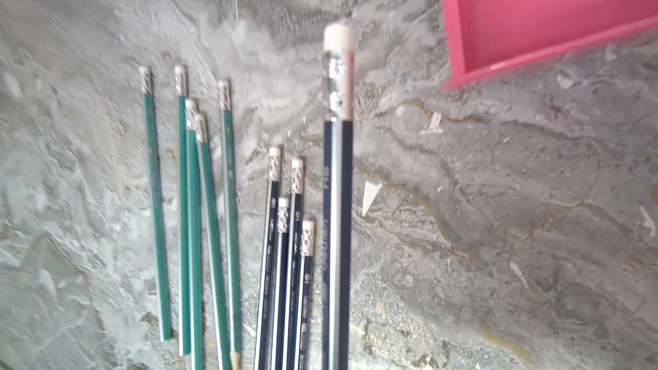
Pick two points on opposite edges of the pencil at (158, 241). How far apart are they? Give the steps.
Real size ≈ 18.5 cm
Edges: (145, 66), (166, 340)
Size in the image = √((166 − 145)² + (340 − 66)²) = 275 px
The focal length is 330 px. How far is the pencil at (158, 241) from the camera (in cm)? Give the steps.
Distance from the camera = focal length × real size / size in the image = 330 × 18.5 / 275 = 22.2 cm
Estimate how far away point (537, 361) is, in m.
0.160
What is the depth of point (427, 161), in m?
0.180
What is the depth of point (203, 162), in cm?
22.3
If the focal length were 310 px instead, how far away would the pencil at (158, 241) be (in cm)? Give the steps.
Distance from the camera = focal length × real size / size in the image = 310 × 18.5 / 275 = 20.9 cm
